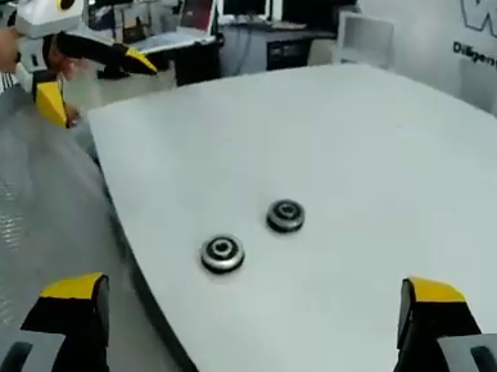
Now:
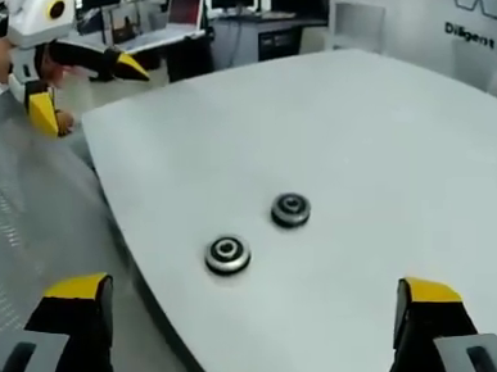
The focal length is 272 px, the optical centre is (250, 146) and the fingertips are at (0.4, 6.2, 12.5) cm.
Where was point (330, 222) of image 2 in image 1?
[325, 229]
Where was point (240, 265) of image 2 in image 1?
[234, 264]
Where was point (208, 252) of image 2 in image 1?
[204, 250]
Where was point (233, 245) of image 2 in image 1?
[228, 245]
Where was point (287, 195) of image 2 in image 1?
[282, 202]
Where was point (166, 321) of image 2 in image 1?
[160, 315]
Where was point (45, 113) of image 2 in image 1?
[54, 103]
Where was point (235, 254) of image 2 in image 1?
[230, 254]
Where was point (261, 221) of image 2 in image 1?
[256, 225]
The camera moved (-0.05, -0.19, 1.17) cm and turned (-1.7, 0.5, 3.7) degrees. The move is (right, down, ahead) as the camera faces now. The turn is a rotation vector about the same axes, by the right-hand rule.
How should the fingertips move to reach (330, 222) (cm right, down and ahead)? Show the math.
Match in image 1: (325, 229)
Lens distortion: small
With the camera's turn undone = (325, 229) rotated by (1.7, -0.5, -3.7) degrees = (327, 215)
Disparity in y = 215 - 222 = -7 px, too small to triangulate
Estimated depth ≈ 28.8 cm
Right of the camera ≈ 9.0 cm
Down from the camera ≈ 8.6 cm
From the fingertips = (right, down, depth) - fingertips = (9.0, 8.6, 28.8) - (0.4, 6.2, 12.5) = (8.6, 2.4, 16.3) cm
Is that point where the fingertips would close? no
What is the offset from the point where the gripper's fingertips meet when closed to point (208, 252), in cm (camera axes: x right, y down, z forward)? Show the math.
Match in image 1: (204, 250)
Lens distortion: small
With the camera's turn undone = (204, 250) rotated by (1.7, -0.5, -3.7) degrees = (209, 244)
Disparity in y = 244 - 252 = -8 px, too small to triangulate
Estimated depth ≈ 23.4 cm
Right of the camera ≈ -3.9 cm
Down from the camera ≈ 9.7 cm
From the fingertips = (right, down, depth) - fingertips = (-3.9, 9.7, 23.4) - (0.4, 6.2, 12.5) = (-4.3, 3.5, 10.9) cm
Is that point where the fingertips would close? no
